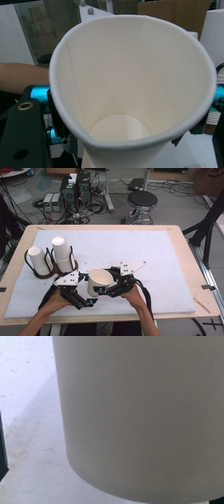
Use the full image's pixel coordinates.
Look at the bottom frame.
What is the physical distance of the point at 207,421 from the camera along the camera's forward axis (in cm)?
6.9

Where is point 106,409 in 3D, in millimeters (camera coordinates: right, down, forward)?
(-2, -3, 82)

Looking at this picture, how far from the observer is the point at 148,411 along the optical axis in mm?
72

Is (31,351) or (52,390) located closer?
(52,390)

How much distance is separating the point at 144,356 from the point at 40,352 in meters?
0.332

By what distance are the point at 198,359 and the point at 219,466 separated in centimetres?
3.3

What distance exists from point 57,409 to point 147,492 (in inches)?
7.96

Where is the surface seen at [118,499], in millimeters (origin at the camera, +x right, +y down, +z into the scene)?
(5, 59, 202)

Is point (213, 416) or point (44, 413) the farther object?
point (44, 413)

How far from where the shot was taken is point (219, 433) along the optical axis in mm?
72

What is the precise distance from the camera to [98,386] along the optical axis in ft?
0.260

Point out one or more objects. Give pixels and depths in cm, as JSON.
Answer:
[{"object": "cup", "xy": [164, 390], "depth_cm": 6.6}]

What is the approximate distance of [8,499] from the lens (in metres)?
0.192

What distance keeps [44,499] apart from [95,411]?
134mm

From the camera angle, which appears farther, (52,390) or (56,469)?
(52,390)

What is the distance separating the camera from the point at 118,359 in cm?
7.3

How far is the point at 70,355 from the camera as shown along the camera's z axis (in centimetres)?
8.1

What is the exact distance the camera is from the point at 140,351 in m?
0.065
